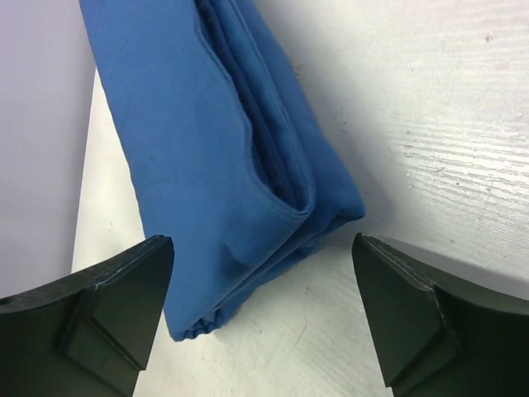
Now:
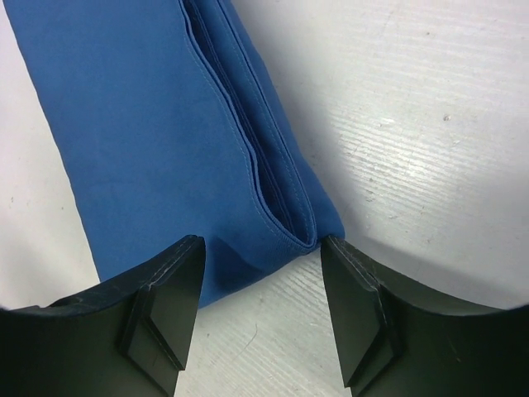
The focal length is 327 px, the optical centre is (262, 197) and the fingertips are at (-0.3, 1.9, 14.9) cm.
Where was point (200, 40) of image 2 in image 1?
[213, 36]
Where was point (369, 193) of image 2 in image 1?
[406, 148]
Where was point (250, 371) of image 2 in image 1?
[302, 370]
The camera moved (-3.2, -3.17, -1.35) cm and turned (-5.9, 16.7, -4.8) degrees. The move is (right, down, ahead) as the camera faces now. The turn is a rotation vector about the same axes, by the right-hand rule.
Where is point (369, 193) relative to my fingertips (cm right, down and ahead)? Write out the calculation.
Same point in image 1: (406, 148)
Lens distortion: small
Corrected for the turn = (406, 148) rotated by (5.9, -16.7, 4.8) degrees = (309, 126)
Disparity in y = 126 - 193 = -67 px
Pixels from centre = 126 - 197 = -71 px
Depth = (focal length · move down - pixels from centre · move ahead) / disparity = (327 · (-3.17) - (-71) · (-1.35)) / (-67) = (-1036.59 - 95.85) / (-67) = -1132.44 / (-67) = 16.9 cm
Right of the camera = (x - centre x) · depth / focal length = (369 - 262) · 16.9 / 327 = 5.5 cm
Down from the camera = (y - centre y) · depth / focal length = (193 - 197) · 16.9 / 327 = -0.2 cm
From the fingertips = (right, down, depth) - fingertips = (5.5, -0.2, 16.9) - (-0.3, 1.9, 14.9) = (5.8, -2.1, 2.0) cm
Between the fingers? no
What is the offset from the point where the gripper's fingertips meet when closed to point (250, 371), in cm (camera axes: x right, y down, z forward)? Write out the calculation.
Same point in image 1: (302, 370)
Lens distortion: small
Corrected for the turn = (302, 370) rotated by (5.9, -16.7, 4.8) degrees = (193, 329)
Disparity in x = 193 - 250 = -57 px
Pixels from centre = 193 - 262 = -69 px
Depth = (focal length · move right - pixels from centre · move ahead) / disparity = (327 · (-3.2) - (-69) · (-1.35)) / (-57) = (-1046.4 - 93.15) / (-57) = -1139.55 / (-57) = 20.0 cm
Right of the camera ≈ -0.8 cm
Down from the camera ≈ 10.8 cm
From the fingertips = (right, down, depth) - fingertips = (-0.8, 10.8, 20.0) - (-0.3, 1.9, 14.9) = (-0.5, 8.9, 5.1) cm
Between the fingers? no
